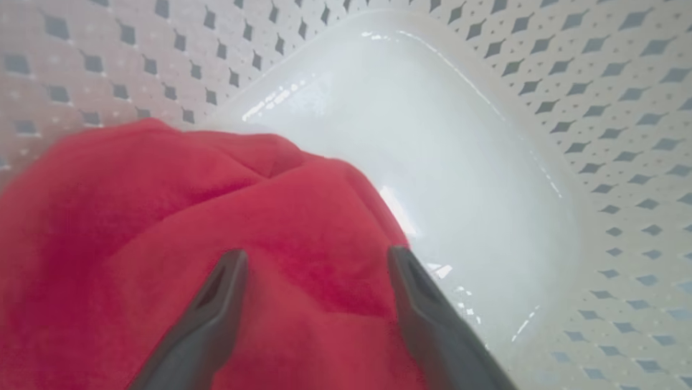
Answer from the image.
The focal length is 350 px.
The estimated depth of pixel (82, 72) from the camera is 101 millimetres.
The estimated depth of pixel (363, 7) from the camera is 166 millimetres.
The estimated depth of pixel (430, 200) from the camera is 191 millimetres.
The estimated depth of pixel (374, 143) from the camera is 190 millimetres.
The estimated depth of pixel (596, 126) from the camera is 150 millimetres.
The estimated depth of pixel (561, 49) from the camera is 142 millimetres.
